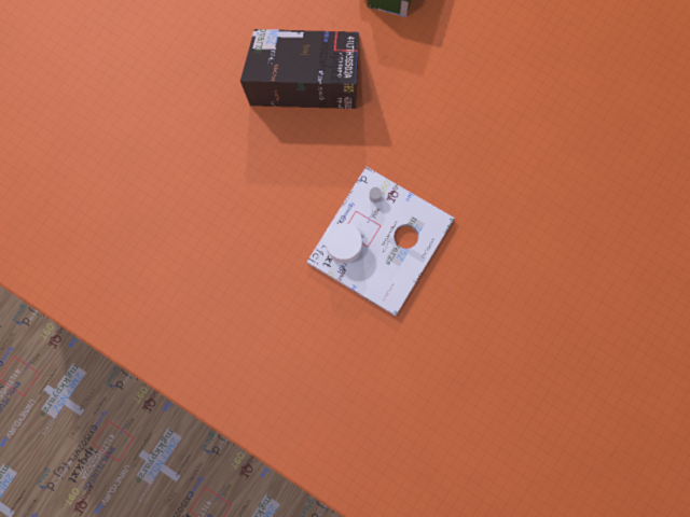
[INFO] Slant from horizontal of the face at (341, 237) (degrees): 0°
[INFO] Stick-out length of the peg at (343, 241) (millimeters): 23 mm
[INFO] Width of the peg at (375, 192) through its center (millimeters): 10 mm
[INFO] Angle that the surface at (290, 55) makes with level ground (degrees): 39°
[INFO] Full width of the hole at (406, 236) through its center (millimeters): 22 mm
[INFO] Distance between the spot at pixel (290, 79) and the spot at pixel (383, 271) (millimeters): 178 mm
